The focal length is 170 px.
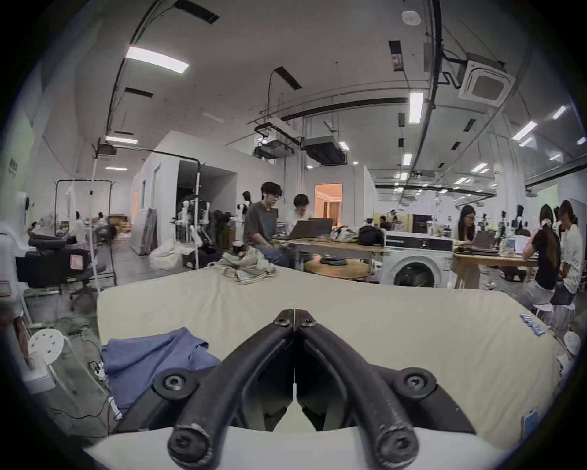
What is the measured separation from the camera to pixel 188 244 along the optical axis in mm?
3039

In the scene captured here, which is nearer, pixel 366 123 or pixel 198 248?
pixel 198 248

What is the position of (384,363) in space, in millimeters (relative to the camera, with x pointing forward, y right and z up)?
(323, 231, -324)

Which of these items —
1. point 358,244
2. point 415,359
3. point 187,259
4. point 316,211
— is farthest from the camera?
point 316,211

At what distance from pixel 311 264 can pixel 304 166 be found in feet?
17.873

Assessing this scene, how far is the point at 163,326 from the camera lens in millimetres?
395

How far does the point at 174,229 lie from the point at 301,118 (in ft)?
18.264

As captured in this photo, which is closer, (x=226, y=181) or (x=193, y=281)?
(x=193, y=281)

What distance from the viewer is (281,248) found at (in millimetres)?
1869

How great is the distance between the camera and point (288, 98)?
483.3 cm

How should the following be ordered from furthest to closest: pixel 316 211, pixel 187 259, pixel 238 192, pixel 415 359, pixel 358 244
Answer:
1. pixel 316 211
2. pixel 238 192
3. pixel 187 259
4. pixel 358 244
5. pixel 415 359

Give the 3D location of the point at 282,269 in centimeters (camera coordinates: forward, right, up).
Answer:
(119.8, -8.0, -23.6)

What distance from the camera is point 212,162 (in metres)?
4.184

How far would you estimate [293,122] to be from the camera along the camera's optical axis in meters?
5.650

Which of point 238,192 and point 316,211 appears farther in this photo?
point 316,211

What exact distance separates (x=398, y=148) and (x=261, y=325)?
337.31 inches

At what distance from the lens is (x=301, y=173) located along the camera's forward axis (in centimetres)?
638.1

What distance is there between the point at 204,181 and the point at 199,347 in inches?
242.41

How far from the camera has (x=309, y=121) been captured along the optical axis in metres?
5.812

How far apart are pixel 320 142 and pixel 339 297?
513.7 cm

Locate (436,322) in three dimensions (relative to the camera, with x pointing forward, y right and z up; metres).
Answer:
(0.453, 0.537, -0.326)

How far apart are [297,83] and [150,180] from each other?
5.178 meters

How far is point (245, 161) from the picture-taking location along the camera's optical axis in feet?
16.840
